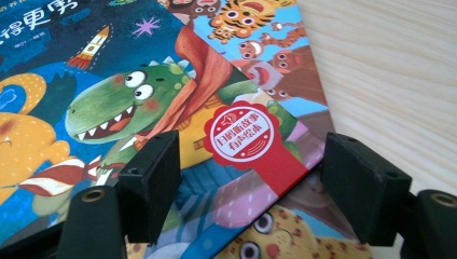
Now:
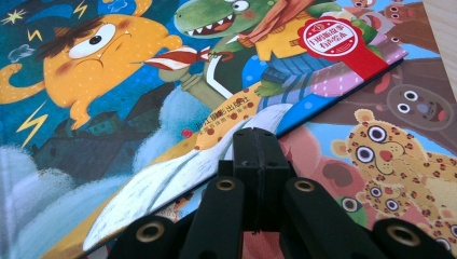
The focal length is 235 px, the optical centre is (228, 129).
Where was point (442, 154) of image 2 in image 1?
[331, 238]
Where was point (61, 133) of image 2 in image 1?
out of view
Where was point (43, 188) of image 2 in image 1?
out of view
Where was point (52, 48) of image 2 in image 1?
out of view
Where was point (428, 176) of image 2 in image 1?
out of view
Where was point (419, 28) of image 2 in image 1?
[307, 77]
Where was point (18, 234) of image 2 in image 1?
out of view
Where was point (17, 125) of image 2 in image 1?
out of view
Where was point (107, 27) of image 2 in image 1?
out of view
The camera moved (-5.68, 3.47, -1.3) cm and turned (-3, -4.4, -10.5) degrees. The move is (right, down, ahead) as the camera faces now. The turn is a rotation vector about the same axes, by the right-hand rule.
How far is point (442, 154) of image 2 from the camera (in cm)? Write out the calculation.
Same point in image 1: (331, 238)
Lens distortion: small
With the camera's turn undone = (331, 238) rotated by (3, 4.4, 10.5) degrees = (329, 245)
Parallax in x = 329 - 442 = -113 px
Pixels from centre = 329 - 228 = 101 px
Depth = (focal length · move right - pixels from centre · move ahead) / parallax = (235 · (-5.68) - 101 · (-1.3)) / (-113) = (-1334.8 - (-131.3)) / (-113) = -1203.5 / (-113) = 10.7 cm
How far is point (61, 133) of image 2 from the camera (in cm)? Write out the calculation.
Same point in image 1: out of view, so can't triangulate
Depth by eye ≈ 10.5 cm
